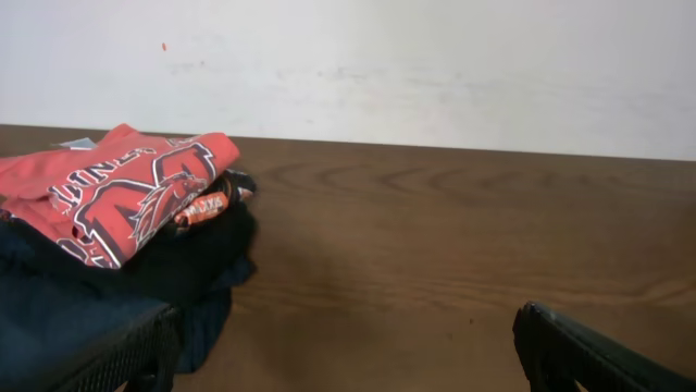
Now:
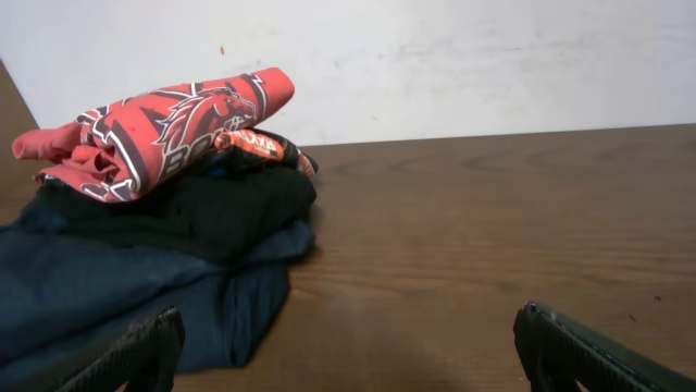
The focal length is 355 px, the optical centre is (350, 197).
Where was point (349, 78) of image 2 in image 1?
[289, 87]
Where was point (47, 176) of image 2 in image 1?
[13, 215]
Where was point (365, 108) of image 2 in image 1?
[302, 113]
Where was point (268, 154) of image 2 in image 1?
[216, 212]
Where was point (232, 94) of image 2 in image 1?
[188, 177]
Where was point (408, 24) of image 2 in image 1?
[347, 50]
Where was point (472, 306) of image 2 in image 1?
[357, 323]
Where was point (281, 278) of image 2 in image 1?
[224, 301]
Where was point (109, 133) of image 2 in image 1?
[92, 231]
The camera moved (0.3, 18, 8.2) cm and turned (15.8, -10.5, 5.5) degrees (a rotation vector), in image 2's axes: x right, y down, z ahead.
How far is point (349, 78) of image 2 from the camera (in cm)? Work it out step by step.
In image 1: (289, 87)
Lens distortion: small
Corrected for the turn = (289, 87) rotated by (-15.8, 10.5, -5.5) degrees = (351, 192)
Parallax in y = 192 - 78 = 114 px
Pixels from centre = 192 - 197 = -5 px
Depth = (focal length * move down - pixels from centre * move ahead) / parallax = (355 * 18 - (-5) * 8.2) / 114 = (6390 - (-41)) / 114 = 6431 / 114 = 56.4 cm
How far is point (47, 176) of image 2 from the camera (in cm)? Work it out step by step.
In image 1: (13, 215)
Lens distortion: small
Corrected for the turn = (13, 215) rotated by (-15.8, 10.5, -5.5) degrees = (111, 335)
Parallax in y = 335 - 176 = 159 px
Pixels from centre = 335 - 197 = 138 px
Depth = (focal length * move down - pixels from centre * move ahead) / parallax = (355 * 18 - 138 * 8.2) / 159 = (6390 - 1131.6) / 159 = 5258.4 / 159 = 33.1 cm
